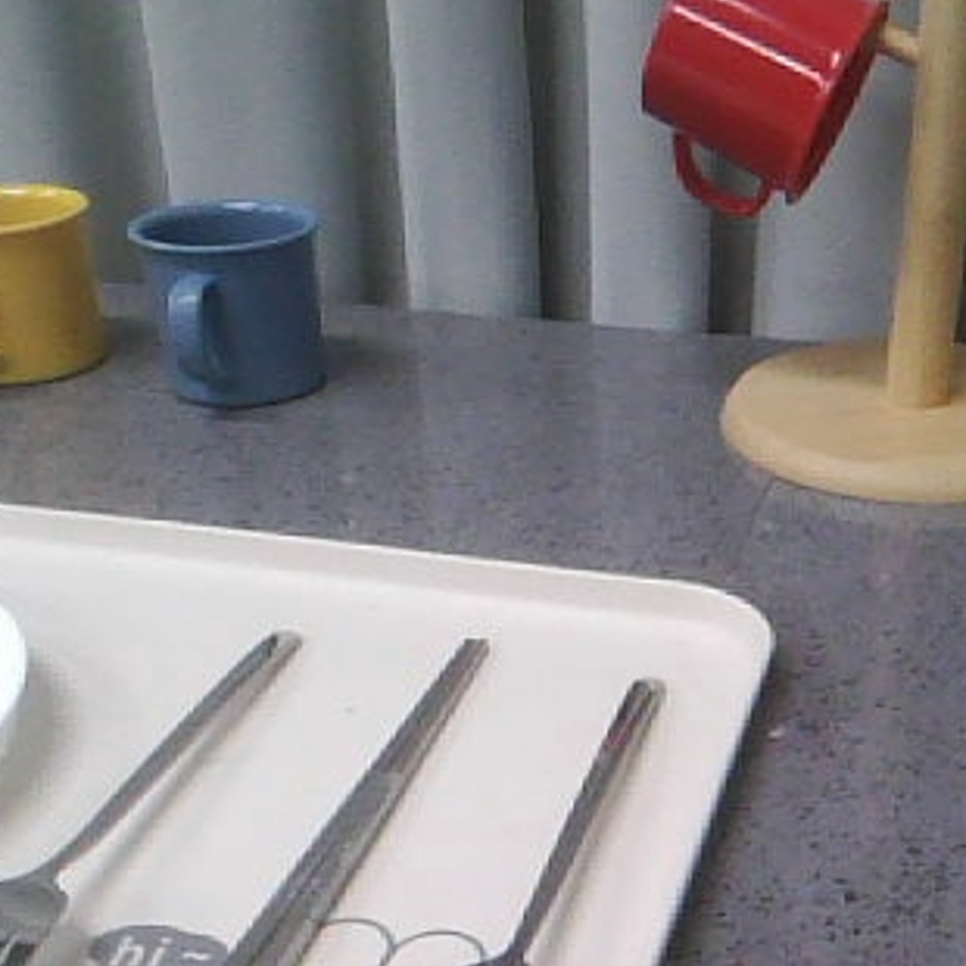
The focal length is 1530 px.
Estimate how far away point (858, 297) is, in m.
0.708
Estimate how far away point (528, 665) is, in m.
0.452
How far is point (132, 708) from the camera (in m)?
0.428
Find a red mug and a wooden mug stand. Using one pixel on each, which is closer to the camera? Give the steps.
Red mug: at (752, 76), depth: about 52.9 cm
Wooden mug stand: at (923, 419), depth: about 59.3 cm
Comparison: 52.9 < 59.3
Closer to the camera: red mug
